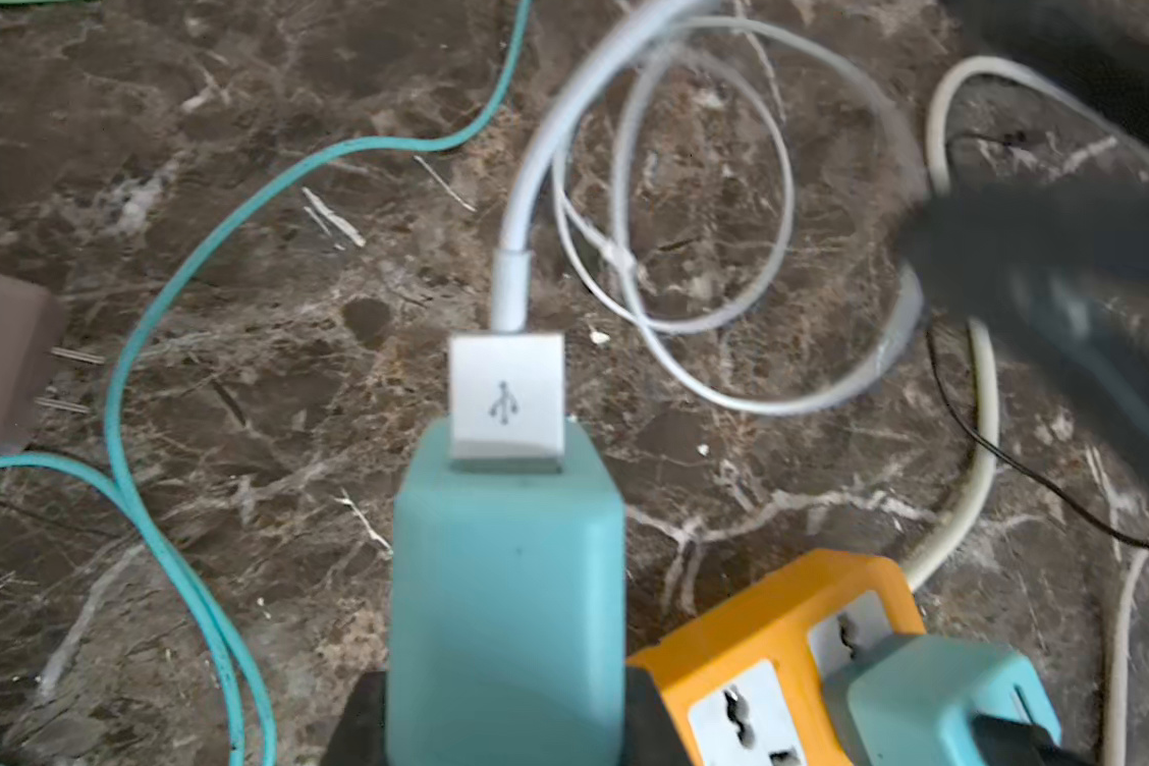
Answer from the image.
### Relative to the orange power strip, is the camera's pointing error a leftward one?
Yes.

### Moving your eyes upward from the bottom of the picture, which do you hit first: the orange power strip or the USB plug?
The orange power strip.

### Which side edge, right or left, could the orange power strip reach only after the longer sideways trip?
Left.

### Measuring distance in pixels from the image's bottom edge, which of the teal charger block at (x=508, y=619) or the USB plug is farther?
The USB plug.

